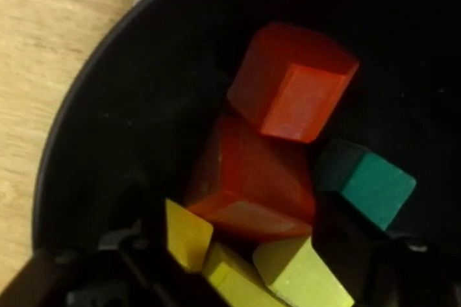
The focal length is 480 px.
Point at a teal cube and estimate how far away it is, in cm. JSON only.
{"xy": [352, 172], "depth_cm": 16.7}
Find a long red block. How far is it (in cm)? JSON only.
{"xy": [297, 70], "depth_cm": 14.4}
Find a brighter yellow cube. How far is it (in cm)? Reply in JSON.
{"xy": [300, 280], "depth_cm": 16.5}
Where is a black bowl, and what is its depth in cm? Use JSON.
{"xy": [456, 104], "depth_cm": 16.9}
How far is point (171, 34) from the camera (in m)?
0.15
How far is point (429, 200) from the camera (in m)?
0.18
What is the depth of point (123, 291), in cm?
11.5
